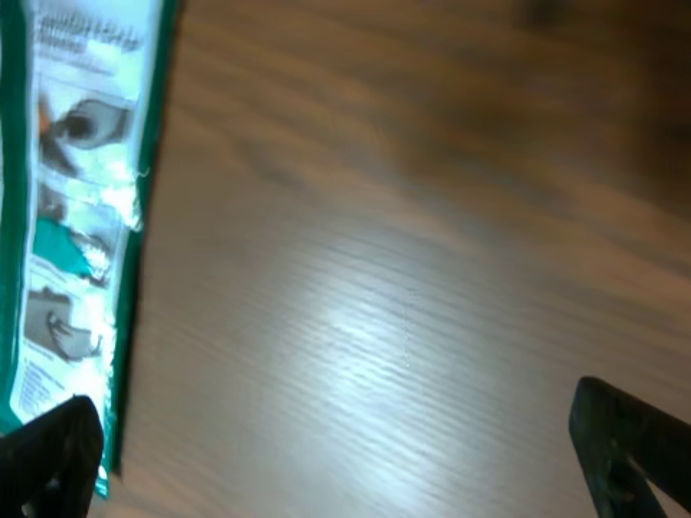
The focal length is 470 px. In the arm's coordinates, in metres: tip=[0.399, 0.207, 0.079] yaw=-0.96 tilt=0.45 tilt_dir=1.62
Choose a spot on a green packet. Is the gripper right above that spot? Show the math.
Green packet: at (55, 64)
Spot straight below the gripper: (412, 311)
Gap right in the image ≈ -0.151 m
Gap up in the image ≈ 0.095 m
Image right, in the arm's axes = (cos(yaw), sin(yaw)) = (cos(-0.96), sin(-0.96)) = (0.574, -0.819)
Image up, in the arm's axes = (-sin(yaw), cos(yaw)) = (0.819, 0.574)
Move = gap right × image right + gap up × image up = -0.151 × (0.574, -0.819) + 0.095 × (0.819, 0.574) = (-0.009, 0.178) m
New position = tip + move = (0.399, 0.207) + (-0.009, 0.178) = (0.390, 0.385) m
Length of the move = √((-0.009)² + 0.178²) = 0.178 m
Lined up (within 0.02 m)? 0.178 ≥ 0.02, so no
